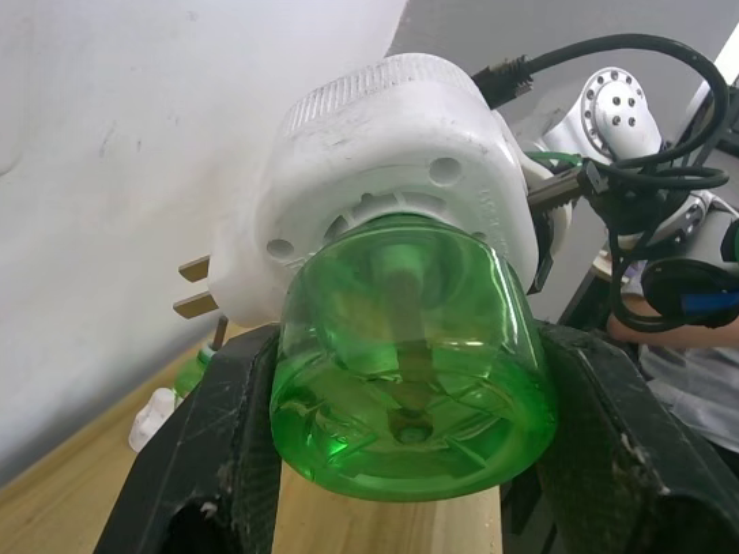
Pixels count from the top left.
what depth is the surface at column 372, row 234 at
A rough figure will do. 84 millimetres.
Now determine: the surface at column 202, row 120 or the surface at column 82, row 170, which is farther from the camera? The surface at column 202, row 120.
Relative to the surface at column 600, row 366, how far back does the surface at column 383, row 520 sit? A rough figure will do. 253 millimetres.
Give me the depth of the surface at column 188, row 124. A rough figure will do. 341 millimetres.
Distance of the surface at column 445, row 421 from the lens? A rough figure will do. 77 millimetres.
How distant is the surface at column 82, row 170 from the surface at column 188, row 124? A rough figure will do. 92 millimetres.
